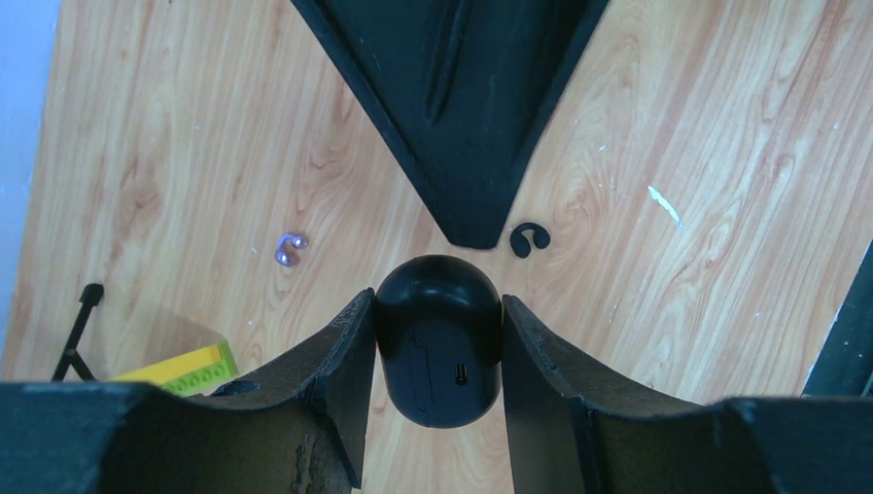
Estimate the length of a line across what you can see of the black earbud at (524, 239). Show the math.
Physical size ≈ 2.7 cm
Edge pixels: (510, 247), (545, 229)
Size in the image = √((545 − 510)² + (247 − 229)²) = 39 px
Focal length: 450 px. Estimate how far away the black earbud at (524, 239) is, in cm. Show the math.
Depth = focal length × physical size ÷ size in the image = 450 × 2.7 ÷ 39 = 31.2 cm
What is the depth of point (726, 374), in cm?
28.1
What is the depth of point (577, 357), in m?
0.09
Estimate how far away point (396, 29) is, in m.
0.08
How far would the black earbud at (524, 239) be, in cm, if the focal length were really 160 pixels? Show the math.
Depth = focal length × physical size ÷ size in the image = 160 × 2.7 ÷ 39 = 11.1 cm
